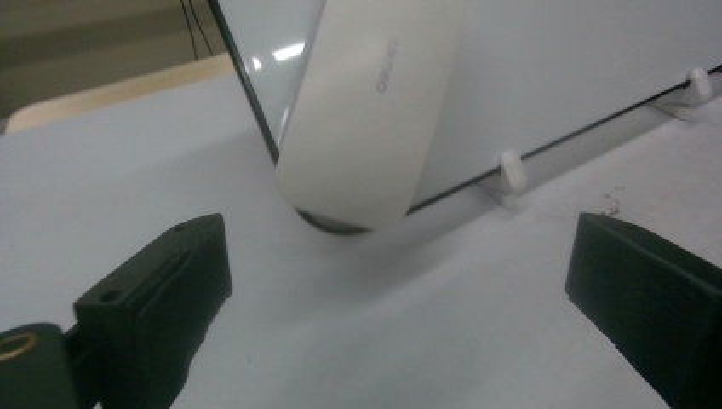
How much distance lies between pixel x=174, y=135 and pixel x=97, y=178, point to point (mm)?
61
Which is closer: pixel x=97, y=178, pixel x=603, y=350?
pixel x=603, y=350
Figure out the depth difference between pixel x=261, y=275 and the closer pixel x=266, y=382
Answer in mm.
37
